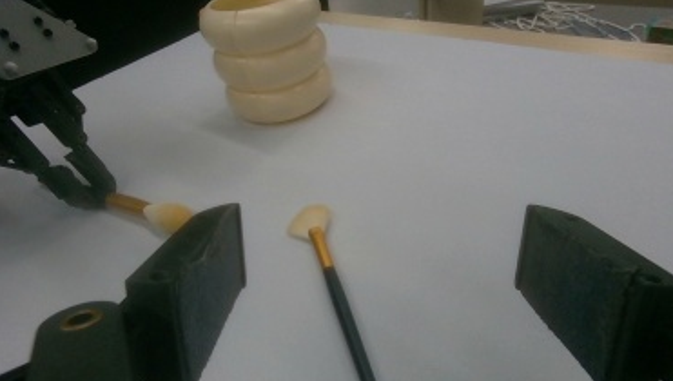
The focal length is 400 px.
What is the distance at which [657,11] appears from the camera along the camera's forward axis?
6.154 feet

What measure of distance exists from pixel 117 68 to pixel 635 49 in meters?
0.65

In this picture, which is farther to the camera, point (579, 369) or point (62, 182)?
point (62, 182)

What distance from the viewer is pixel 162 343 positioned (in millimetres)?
66

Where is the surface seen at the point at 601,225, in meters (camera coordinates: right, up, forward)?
(0.150, -0.020, 0.218)

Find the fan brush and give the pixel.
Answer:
(336,291)

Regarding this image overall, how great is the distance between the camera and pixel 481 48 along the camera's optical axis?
421mm

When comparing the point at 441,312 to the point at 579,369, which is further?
the point at 441,312

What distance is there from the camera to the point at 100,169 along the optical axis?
1.015 ft

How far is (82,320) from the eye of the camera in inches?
2.52

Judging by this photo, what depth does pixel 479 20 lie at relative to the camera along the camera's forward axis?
83.10 inches

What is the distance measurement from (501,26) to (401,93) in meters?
2.13

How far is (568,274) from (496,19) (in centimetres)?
252.1

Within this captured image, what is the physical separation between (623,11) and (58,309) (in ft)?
8.77

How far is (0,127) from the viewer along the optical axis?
257 mm

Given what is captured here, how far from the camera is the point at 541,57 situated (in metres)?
0.38

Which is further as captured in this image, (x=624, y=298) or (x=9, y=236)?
(x=9, y=236)

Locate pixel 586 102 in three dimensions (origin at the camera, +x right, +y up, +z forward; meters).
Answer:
(0.201, 0.071, 0.313)
